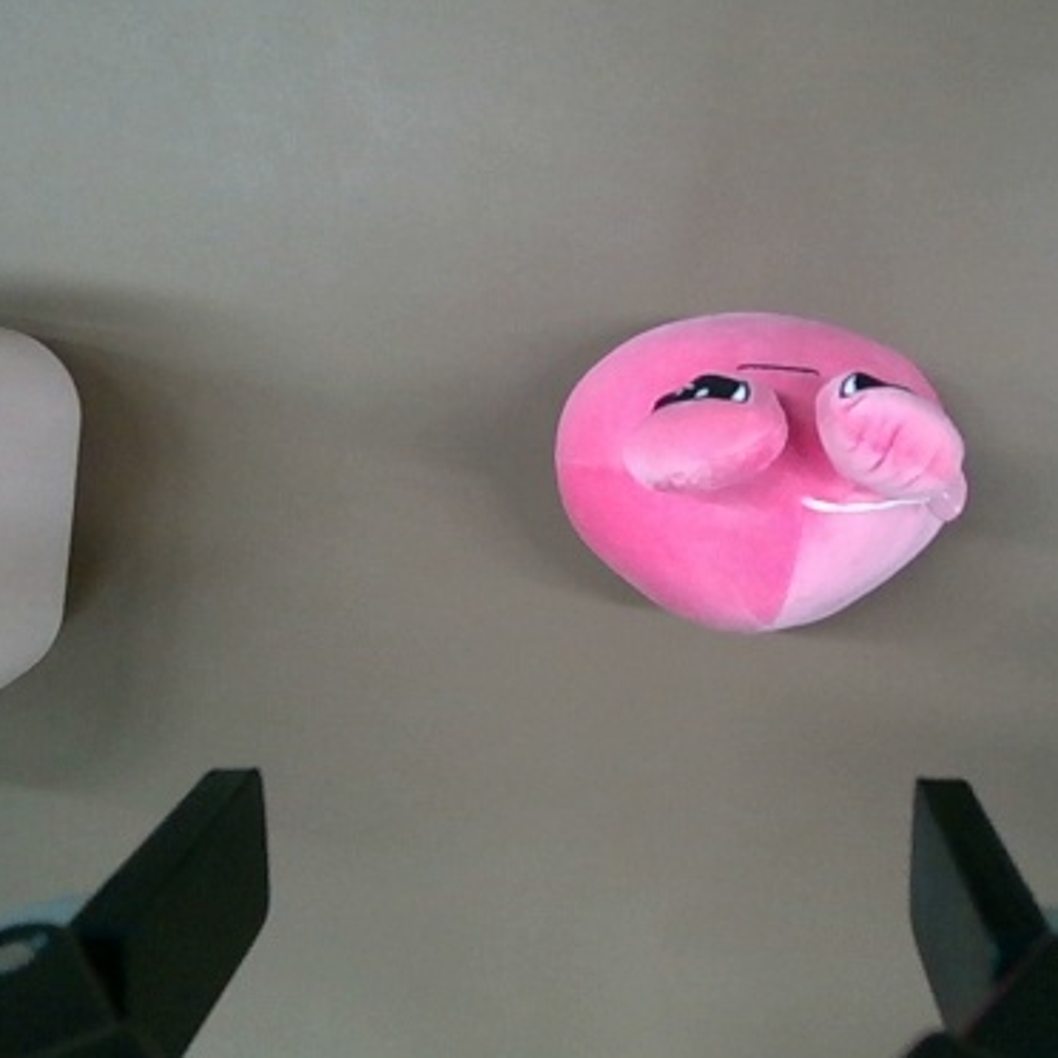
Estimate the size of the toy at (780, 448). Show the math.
Actual span ~ 17.1 cm
Edges: (595, 553), (919, 370)
Span in the image = sqrt((919 - 595)**2 + (553 - 370)**2) = 372 px
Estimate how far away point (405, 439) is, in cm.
59.7
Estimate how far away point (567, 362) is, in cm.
58.9
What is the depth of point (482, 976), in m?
0.626
